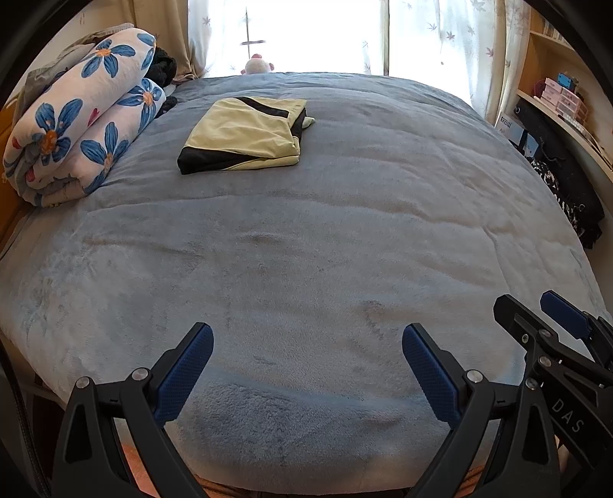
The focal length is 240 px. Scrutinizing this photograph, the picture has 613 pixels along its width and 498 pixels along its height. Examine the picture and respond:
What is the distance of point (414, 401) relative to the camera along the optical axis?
0.622 feet

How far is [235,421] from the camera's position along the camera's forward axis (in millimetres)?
175

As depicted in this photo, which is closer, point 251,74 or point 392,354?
point 392,354

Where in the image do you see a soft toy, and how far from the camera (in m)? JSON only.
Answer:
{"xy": [259, 66], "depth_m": 0.966}

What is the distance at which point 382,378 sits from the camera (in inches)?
8.32

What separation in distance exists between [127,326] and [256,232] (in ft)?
0.75

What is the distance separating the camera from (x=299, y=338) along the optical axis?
0.24 metres

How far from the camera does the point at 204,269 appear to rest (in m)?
0.30

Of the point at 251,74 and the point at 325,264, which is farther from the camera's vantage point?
the point at 251,74

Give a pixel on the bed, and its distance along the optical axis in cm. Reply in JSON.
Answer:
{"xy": [326, 238], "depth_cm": 32.8}

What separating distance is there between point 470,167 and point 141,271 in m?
0.74

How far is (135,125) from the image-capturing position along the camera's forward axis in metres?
0.54

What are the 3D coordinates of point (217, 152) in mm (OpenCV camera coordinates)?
(-180, -221, 426)

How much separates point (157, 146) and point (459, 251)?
2.526 feet

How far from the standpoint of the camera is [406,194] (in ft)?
1.28

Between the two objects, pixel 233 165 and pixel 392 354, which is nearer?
pixel 392 354

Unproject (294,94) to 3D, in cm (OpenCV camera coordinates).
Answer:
(-3.9, -58.3, 68.4)

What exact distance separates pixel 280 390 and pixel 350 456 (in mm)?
94

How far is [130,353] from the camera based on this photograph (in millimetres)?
212
